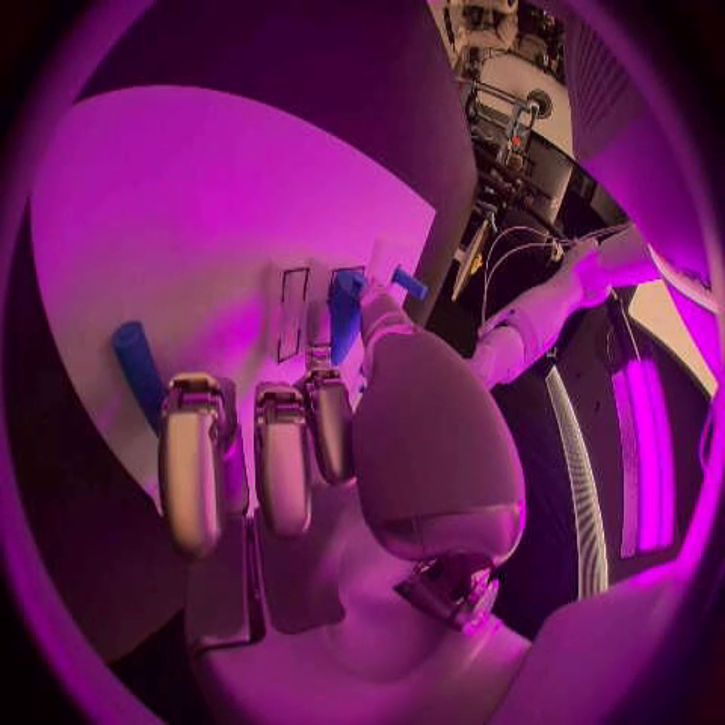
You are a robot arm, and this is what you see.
Query: How far are the point at column 496, row 346 and the point at column 234, row 198 from each other? [cm] Just the number.
Result: 40.9
Query: closer one? the point at column 496, row 346 / the point at column 252, row 207
Result: point at column 252, row 207
Query: How far back from the lens is the point at column 225, row 283? [cm] Just the number.
Result: 9.0
Query: Depth to the point at column 234, row 198, please. [cm] Just the number.
Result: 7.2
Query: Estimate the distance that separates the point at column 263, row 355 and the point at column 366, row 132. [cm] Just the number.
Result: 14.8
Query: Any idea how far the point at column 225, row 283 is from the point at column 252, row 207? [cm] Just the number.
Result: 3.4
Query: Pick the nearer of the point at column 263, row 355 and the point at column 529, row 325.
Result: point at column 263, row 355
